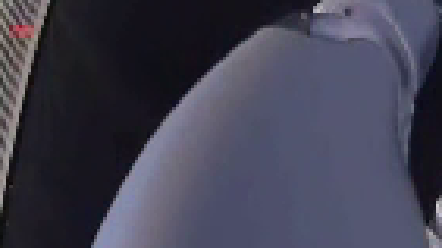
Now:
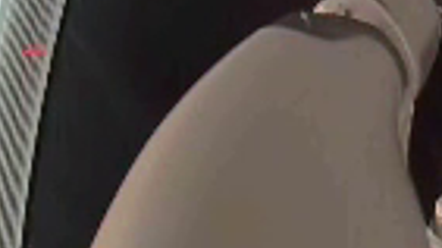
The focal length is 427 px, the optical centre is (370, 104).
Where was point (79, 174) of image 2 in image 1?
[63, 156]
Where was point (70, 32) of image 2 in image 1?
[60, 14]
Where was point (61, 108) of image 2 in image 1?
[47, 89]
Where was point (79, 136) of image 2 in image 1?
[65, 119]
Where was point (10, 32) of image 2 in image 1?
out of view
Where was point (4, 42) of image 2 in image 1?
out of view
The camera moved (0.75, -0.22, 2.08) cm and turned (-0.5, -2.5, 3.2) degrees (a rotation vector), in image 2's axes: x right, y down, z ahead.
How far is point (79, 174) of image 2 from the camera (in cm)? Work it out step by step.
In image 1: (63, 156)
Lens distortion: too large to triangulate
Depth by eye ≈ 97.9 cm
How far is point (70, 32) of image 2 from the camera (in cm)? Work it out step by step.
In image 1: (60, 14)
Lens distortion: too large to triangulate
Depth by eye ≈ 114.3 cm
